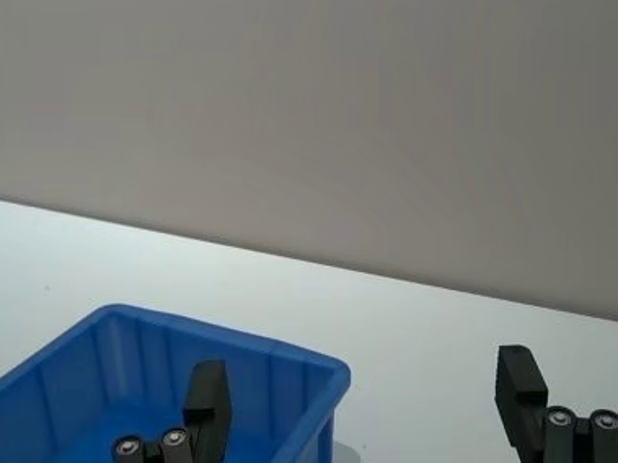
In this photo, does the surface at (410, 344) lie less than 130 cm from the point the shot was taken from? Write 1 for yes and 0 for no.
1
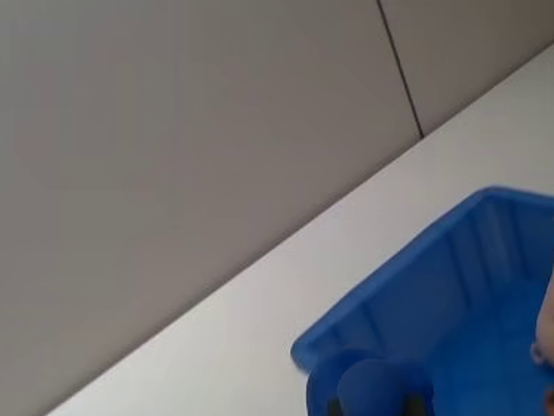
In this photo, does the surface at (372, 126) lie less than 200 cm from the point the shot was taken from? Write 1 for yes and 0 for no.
1
